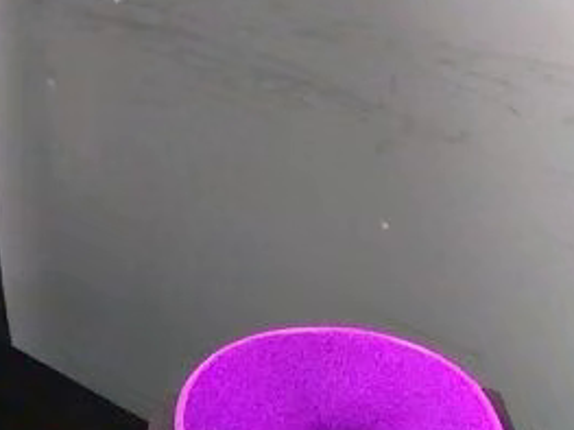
Query: Could you estimate how far the point at (180, 94) is from the camera? [centimeters] A rough figure will do. Answer in JSON.
Result: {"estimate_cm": 84}
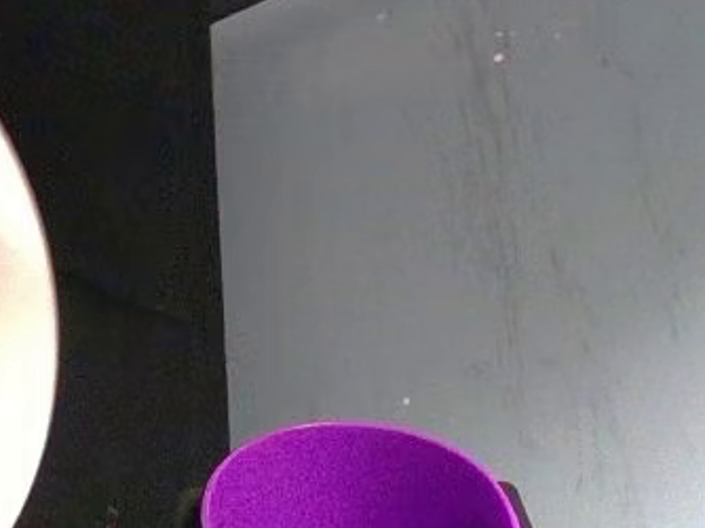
Query: Could you estimate how far the point at (250, 431) is from the camera? [centimeters] A rough figure will do. Answer in JSON.
Result: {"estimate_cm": 80}
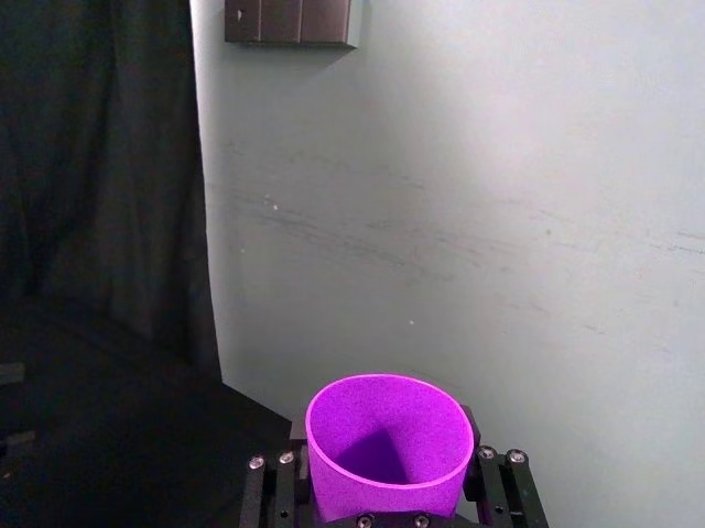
Query: Could you estimate how far the cup at (386, 441) is from the camera? [centimeters] A rough figure will do. Answer in JSON.
Result: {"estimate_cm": 16}
